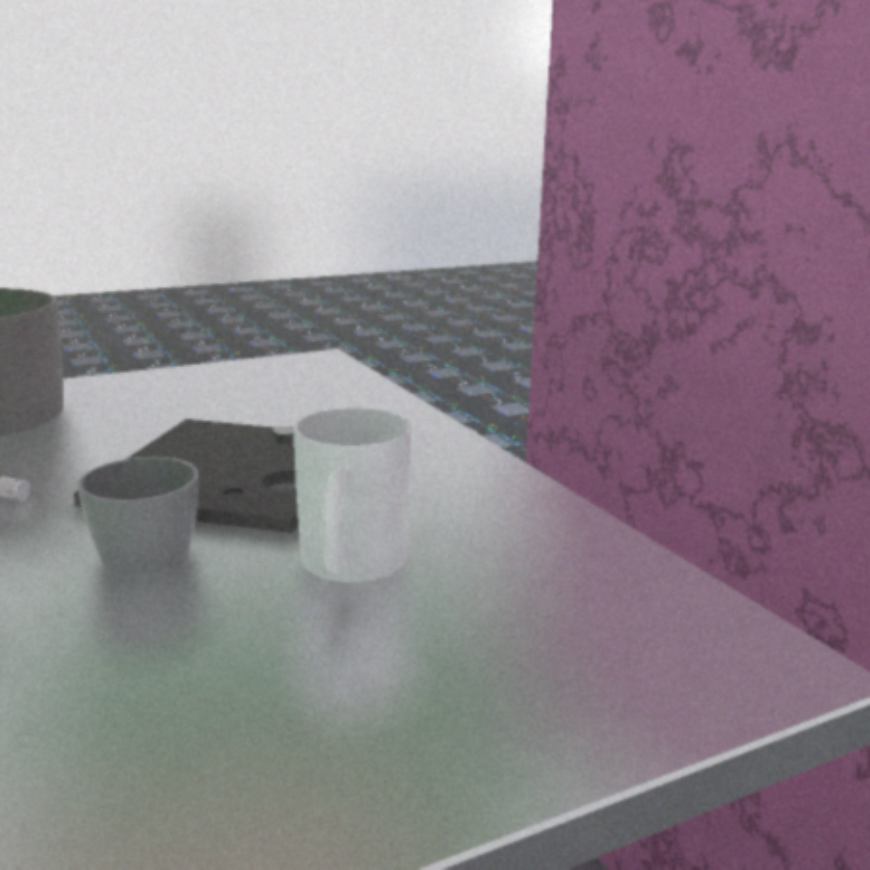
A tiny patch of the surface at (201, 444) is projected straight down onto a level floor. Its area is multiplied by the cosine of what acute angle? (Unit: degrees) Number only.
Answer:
0
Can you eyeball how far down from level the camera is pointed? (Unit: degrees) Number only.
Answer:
20
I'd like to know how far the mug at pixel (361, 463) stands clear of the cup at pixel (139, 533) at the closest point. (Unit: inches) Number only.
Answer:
2.5
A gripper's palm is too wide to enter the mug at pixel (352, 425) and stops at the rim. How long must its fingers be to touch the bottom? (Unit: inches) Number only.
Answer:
3.4
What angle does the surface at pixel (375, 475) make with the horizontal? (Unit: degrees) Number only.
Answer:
89
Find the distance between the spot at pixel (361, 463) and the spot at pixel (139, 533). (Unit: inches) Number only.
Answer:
5.6
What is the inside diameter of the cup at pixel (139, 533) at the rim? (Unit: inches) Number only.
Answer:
2.7
